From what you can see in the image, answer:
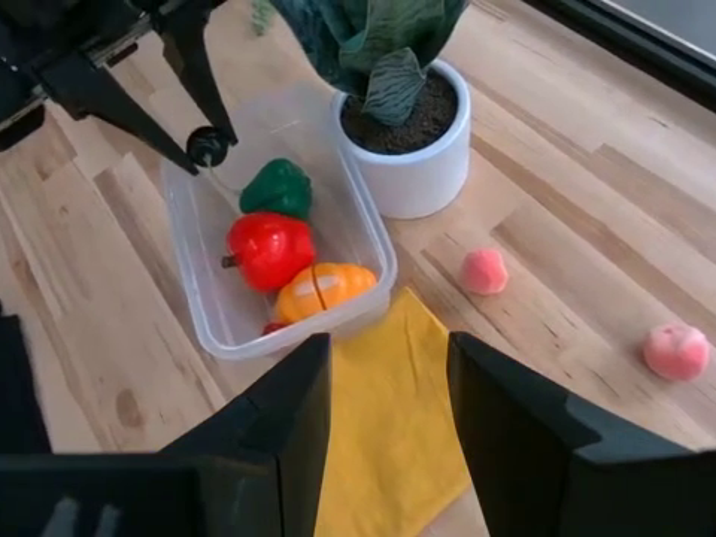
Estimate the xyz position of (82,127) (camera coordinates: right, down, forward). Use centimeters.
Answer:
(-28.1, -14.4, 48.6)

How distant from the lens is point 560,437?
0.061 m

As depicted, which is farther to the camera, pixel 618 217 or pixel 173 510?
pixel 618 217

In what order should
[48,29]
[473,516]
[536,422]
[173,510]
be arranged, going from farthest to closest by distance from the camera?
[473,516]
[48,29]
[536,422]
[173,510]

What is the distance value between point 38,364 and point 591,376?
1.360 feet

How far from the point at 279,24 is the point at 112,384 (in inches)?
14.76

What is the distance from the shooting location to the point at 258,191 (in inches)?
14.07

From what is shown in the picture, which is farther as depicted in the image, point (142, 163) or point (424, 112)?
point (142, 163)

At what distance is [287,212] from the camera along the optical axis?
35.5 centimetres

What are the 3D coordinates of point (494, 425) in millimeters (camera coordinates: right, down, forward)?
(22, 26, 79)

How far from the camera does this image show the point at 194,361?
36.1cm

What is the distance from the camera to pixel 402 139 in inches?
12.56

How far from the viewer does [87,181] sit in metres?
0.455

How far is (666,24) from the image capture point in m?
0.380

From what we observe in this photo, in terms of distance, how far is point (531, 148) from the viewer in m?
0.377

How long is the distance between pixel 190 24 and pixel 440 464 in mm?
300

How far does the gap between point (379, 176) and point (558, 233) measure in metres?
0.135
